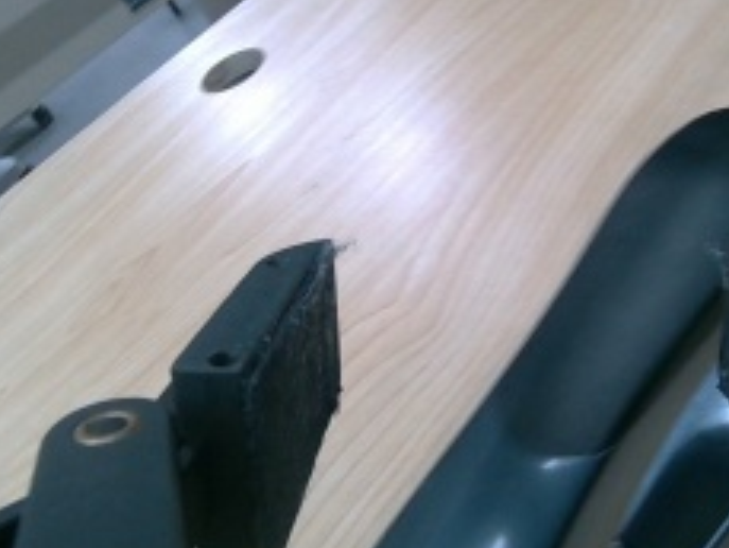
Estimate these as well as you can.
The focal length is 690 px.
Prompt: What is the distance between point (x=351, y=211) and point (x=167, y=11), measured point to point, in millimetres? A rough figure will do. Leave out the unit.
Response: 2235

Prompt: What distance is point (x=351, y=211) from the camera at, in millimetres? A rough figure will do. Leave out the unit.
Response: 346

Prompt: Not the pixel distance, the real one: how far is point (x=498, y=106) from point (x=4, y=71), in millimetres? A rough figure will do. Leave out the unit.
Response: 1338

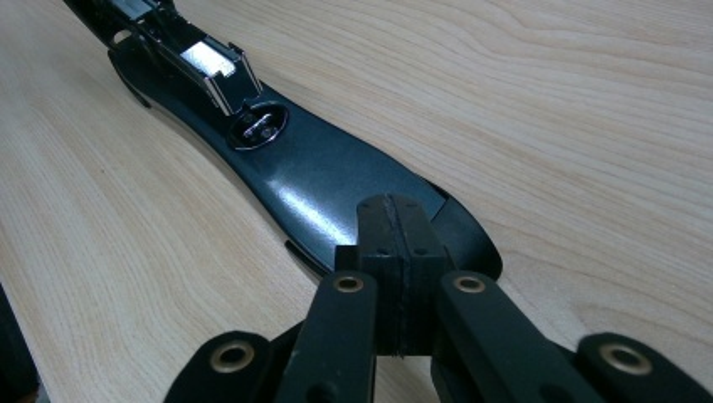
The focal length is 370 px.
Prompt: What is the distance between point (x=298, y=133) and point (x=554, y=148), measured point to point, in millimetres? A rough figure will do. Leave out the unit.
Response: 100

Prompt: What distance is point (x=24, y=78) from the camera at, in millimetres? A rough figure will do. Leave out the unit.
Response: 245

Prompt: Not the pixel distance, the real one: how far is point (x=63, y=68) from point (x=453, y=66), in millimetres? A rough figure will do. Leave out the unit.
Response: 254

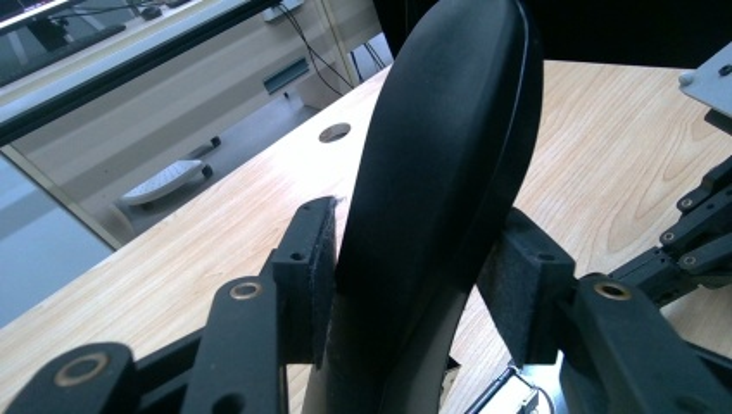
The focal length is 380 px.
Prompt: What is the distance between point (x=589, y=85) and point (x=353, y=164), measured point to point, in millimetres? A rough figure will do. Leave out the unit.
Response: 288

Prompt: What distance is point (x=606, y=330) from the camera at, in millimetres? A rough figure will do. Leave out the unit.
Response: 58

Prompt: Not the pixel distance, the real one: how far is point (x=529, y=102) from point (x=308, y=50), in millimetres? A rough figure will do. Leave out the unit.
Response: 1649

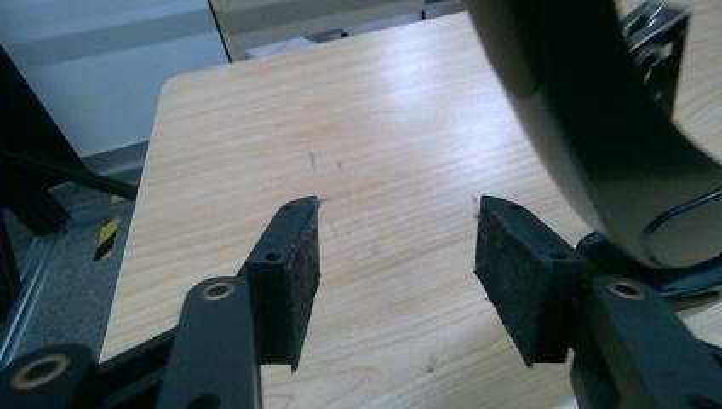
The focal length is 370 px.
Prompt: What is the distance between point (x=41, y=300) and point (x=591, y=40), measured point to point, in millimetres? A rough figure will do. Leave out the unit.
Response: 1367

Prompt: What distance is point (x=695, y=355) from the camera at, in millimetres? A rough figure will do. Leave out the unit.
Response: 52

Prompt: Not the pixel distance, the real one: how far is point (x=246, y=94) from point (x=613, y=142), in millimetres? A rough figure will do. Leave out the unit.
Response: 405

